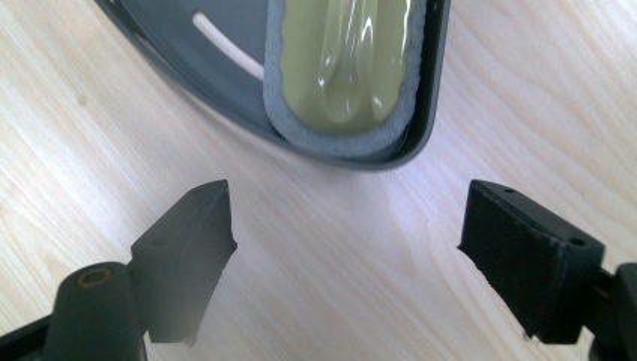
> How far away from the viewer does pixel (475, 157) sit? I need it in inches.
7.7in or so.
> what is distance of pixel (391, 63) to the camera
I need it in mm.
157mm, roughly.
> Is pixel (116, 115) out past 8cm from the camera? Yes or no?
yes
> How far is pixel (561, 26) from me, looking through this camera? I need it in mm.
Approximately 188mm.
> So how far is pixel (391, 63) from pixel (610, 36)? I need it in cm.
Looks like 14.0cm.
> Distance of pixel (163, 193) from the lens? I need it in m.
Roughly 0.195m from the viewpoint.
